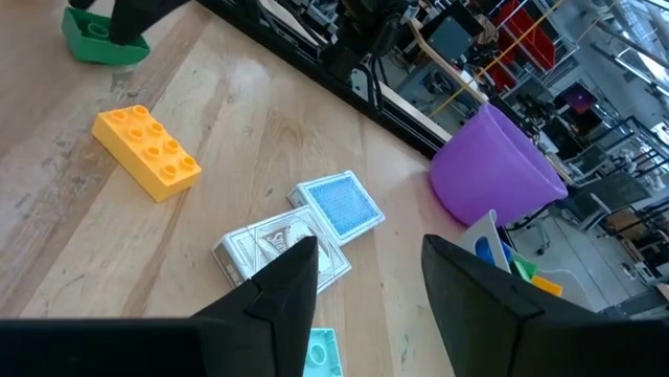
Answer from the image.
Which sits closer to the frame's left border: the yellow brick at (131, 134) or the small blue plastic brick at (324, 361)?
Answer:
The yellow brick.
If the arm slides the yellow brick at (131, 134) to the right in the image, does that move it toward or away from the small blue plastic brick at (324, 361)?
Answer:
Toward.
